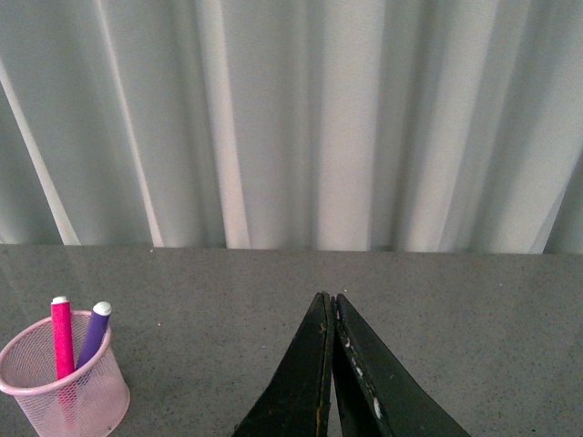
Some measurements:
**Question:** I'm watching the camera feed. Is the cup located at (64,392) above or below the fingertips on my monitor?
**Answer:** In the photo, the cup located at (64,392) is below the fingertips.

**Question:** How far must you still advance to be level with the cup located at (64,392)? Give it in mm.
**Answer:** About 103 millimeters along the axis.

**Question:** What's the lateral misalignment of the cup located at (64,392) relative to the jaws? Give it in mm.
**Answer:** Probably 190 millimeters to the left.

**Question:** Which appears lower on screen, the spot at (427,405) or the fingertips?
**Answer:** The spot at (427,405) is lower in the picture.

